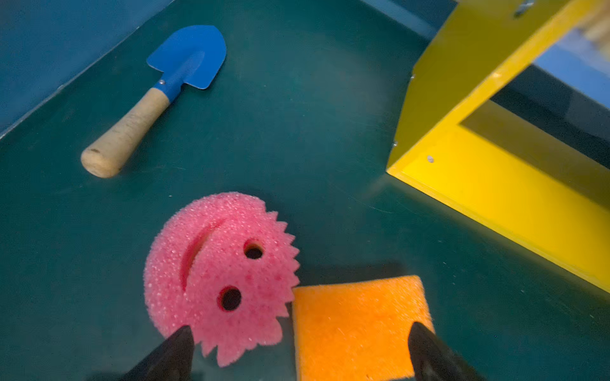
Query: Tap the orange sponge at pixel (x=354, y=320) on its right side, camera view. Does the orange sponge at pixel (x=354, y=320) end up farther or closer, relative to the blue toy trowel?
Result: closer
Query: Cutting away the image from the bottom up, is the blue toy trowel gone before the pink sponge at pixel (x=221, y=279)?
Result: no
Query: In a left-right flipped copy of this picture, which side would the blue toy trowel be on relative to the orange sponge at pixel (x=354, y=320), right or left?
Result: right
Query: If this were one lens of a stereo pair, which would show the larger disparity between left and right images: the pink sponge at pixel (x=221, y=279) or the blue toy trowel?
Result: the pink sponge
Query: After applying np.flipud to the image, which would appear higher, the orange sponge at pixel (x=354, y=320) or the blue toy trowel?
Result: the orange sponge
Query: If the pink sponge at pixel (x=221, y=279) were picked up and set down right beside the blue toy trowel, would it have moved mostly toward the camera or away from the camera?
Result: away from the camera
